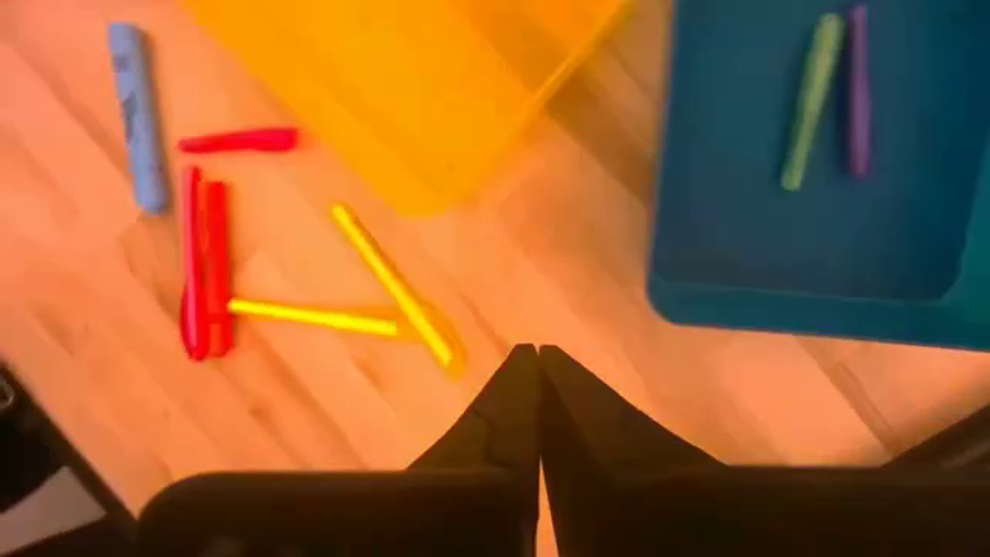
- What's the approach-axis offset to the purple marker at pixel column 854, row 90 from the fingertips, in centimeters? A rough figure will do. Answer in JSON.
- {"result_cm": 19}
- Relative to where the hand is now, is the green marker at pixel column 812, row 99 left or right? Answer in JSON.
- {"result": "right"}
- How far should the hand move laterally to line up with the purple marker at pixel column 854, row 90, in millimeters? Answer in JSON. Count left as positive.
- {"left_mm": -182}
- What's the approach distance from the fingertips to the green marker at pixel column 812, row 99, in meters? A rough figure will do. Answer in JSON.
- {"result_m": 0.18}
